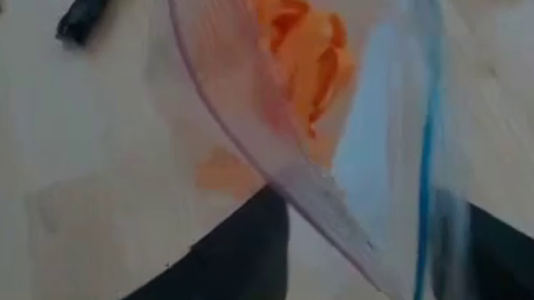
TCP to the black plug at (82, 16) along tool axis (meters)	0.207
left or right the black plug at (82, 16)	left
